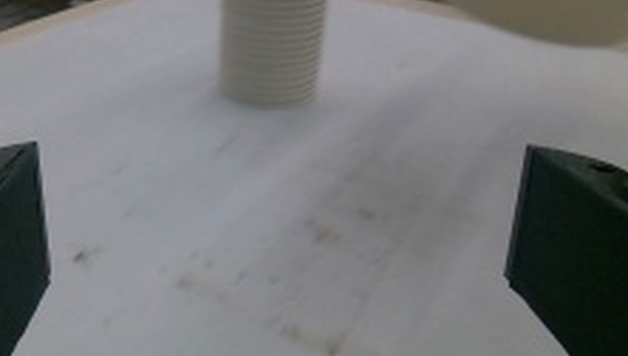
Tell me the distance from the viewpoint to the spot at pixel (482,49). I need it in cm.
57.9

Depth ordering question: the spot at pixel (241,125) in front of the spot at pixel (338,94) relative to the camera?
Yes

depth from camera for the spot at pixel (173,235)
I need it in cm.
29.0

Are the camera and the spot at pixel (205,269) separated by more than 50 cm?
No

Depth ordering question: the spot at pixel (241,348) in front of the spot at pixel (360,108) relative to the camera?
Yes

